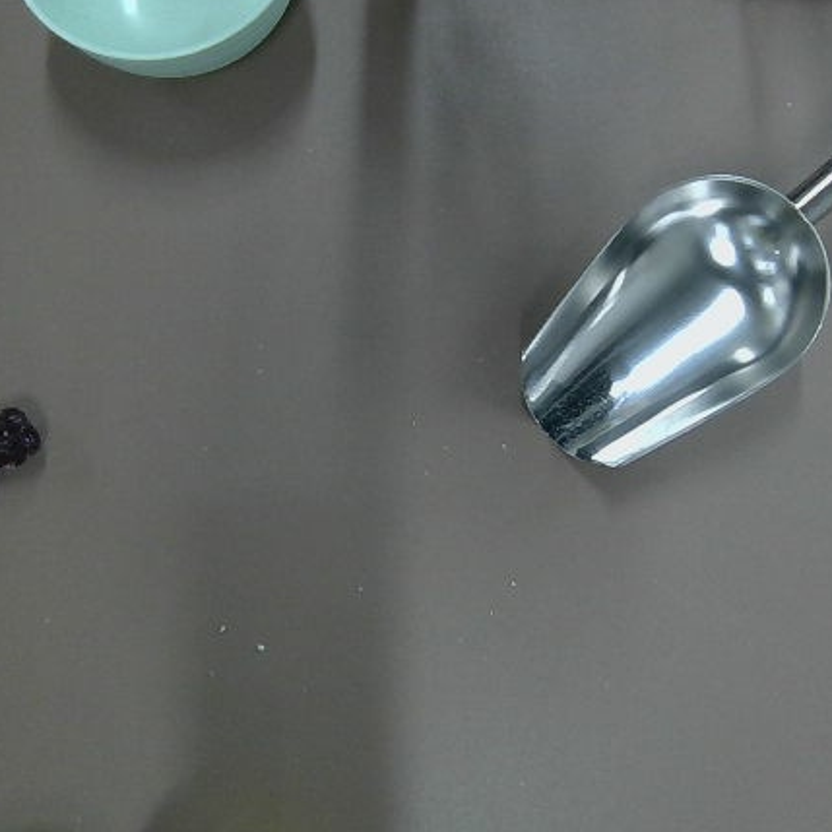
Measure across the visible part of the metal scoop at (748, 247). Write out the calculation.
Real size ≈ 8.8 cm
Opposite edges: (706, 177), (807, 345)
Apparent size = √((807 - 706)² + (345 - 177)²) = 196 px
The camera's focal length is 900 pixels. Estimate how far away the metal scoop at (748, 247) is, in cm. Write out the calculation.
Distance from the camera = focal length × real size / apparent size = 900 × 8.8 / 196 = 40.4 cm
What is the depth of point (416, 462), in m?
0.422
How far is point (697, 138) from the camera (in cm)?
45.1
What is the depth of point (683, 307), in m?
0.411
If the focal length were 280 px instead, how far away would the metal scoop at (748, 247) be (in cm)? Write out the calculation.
Distance from the camera = focal length × real size / apparent size = 280 × 8.8 / 196 = 12.6 cm
